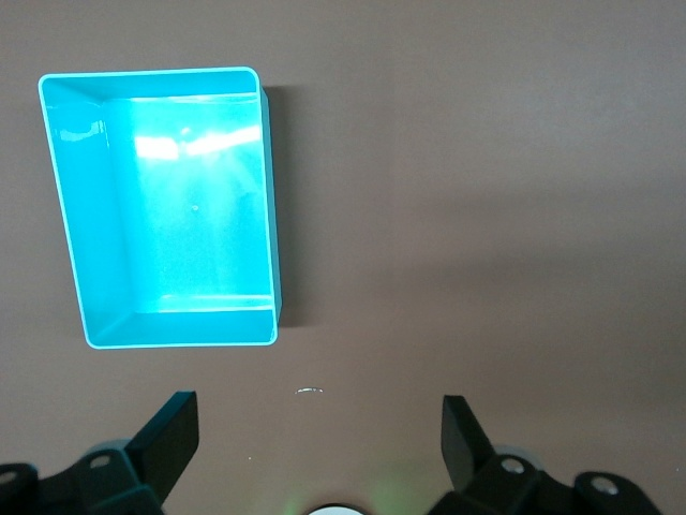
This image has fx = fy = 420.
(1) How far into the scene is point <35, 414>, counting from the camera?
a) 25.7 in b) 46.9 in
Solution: a)
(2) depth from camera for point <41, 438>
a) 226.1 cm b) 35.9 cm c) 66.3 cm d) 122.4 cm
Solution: c)
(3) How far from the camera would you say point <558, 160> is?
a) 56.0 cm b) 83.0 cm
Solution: a)
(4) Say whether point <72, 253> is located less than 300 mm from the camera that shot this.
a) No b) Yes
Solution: a)
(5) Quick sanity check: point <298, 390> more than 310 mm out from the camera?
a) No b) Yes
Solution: b)
